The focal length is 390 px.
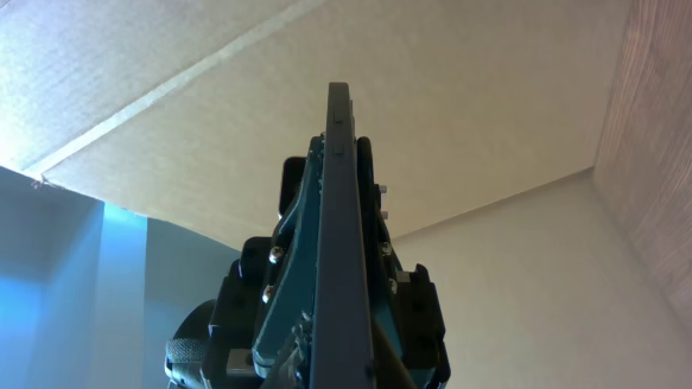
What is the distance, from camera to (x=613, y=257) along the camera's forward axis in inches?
31.34

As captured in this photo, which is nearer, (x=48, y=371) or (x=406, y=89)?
(x=406, y=89)

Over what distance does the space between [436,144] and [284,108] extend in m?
0.267

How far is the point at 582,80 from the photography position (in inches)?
21.90

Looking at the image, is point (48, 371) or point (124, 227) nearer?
point (48, 371)

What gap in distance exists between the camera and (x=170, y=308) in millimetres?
2383

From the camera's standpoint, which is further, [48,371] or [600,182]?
[48,371]

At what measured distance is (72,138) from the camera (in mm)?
452

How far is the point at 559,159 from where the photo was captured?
0.764 metres

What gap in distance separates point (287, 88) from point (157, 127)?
6.51 inches

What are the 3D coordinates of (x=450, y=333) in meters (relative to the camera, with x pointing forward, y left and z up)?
(0.899, -0.245, -0.327)

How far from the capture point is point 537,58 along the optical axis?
0.503m

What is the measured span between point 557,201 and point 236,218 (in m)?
0.715

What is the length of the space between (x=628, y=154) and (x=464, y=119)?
28.6 centimetres

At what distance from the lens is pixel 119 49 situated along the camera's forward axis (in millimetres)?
369

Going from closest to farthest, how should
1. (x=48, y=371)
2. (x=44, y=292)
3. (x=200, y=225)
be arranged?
(x=200, y=225), (x=48, y=371), (x=44, y=292)

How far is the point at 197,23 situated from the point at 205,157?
210mm

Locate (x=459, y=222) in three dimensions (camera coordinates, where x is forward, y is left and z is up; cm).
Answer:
(97.5, -29.0, -7.1)

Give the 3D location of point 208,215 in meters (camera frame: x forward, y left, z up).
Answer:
(0.664, 0.236, -0.036)

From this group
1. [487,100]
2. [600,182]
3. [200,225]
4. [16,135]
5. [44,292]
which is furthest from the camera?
[44,292]

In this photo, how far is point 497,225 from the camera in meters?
0.929

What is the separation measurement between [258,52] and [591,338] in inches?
32.36

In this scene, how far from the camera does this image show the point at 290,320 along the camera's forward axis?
13.5cm
